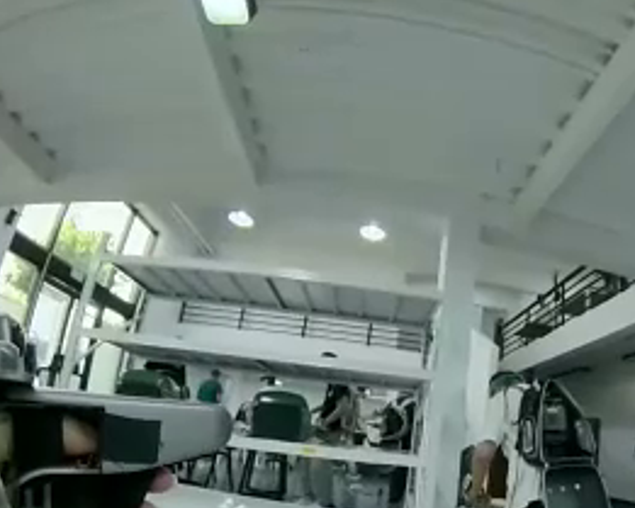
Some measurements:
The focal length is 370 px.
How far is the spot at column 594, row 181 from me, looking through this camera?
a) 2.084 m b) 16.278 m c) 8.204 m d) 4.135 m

a

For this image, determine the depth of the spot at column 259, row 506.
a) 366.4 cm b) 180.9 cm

b

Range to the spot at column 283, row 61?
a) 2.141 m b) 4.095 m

a

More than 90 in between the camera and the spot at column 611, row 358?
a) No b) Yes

b

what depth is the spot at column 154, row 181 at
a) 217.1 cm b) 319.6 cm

b

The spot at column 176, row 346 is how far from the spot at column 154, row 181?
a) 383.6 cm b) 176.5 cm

b

